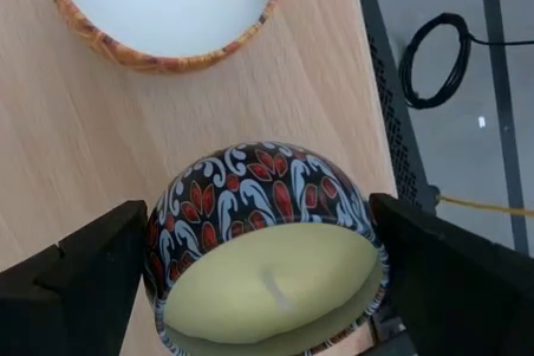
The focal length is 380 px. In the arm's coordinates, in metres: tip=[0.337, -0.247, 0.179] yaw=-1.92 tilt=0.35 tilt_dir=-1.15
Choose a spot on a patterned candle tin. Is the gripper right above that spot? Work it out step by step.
Patterned candle tin: at (262, 256)
Going straight down, the gripper lands at: (257, 210)
Gap right in the image ≈ -0.006 m
Gap up in the image ≈ -0.005 m
Image right, in the arm's axes = (cos(yaw), sin(yaw)) = (cos(-1.92), sin(-1.92)) = (-0.342, -0.940)
Image up, in the arm's axes = (-sin(yaw), cos(yaw)) = (0.940, -0.342)
Move = gap right * image right + gap up * image up = -0.006 * (-0.342, -0.940) + (-0.005) * (0.940, -0.342) = (-0.003, 0.007) m
New position = tip + move = (0.337, -0.247) + (-0.003, 0.007) = (0.334, -0.240) m
Distance to move = sqrt((-0.003)^2 + 0.007^2) = 0.008 m
Lined up (within 0.02 m)? 0.008 < 0.02, so yes
